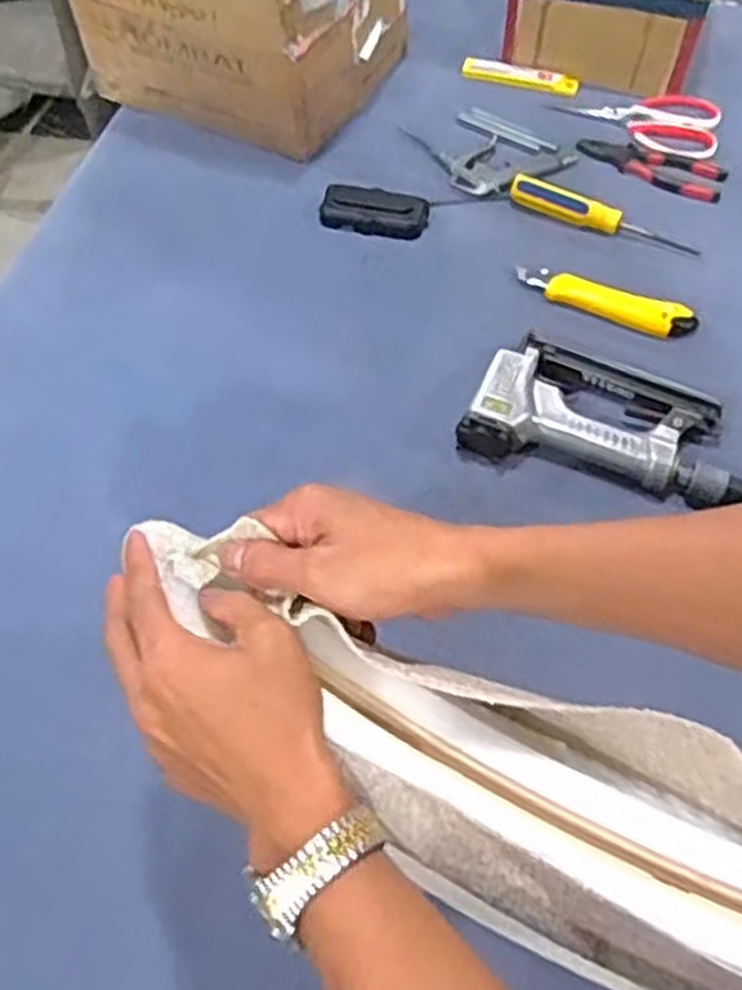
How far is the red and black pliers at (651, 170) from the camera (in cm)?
97.0
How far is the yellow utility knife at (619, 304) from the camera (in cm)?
85.1
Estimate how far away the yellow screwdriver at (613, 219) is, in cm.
90.9
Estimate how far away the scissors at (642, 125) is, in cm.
101.1
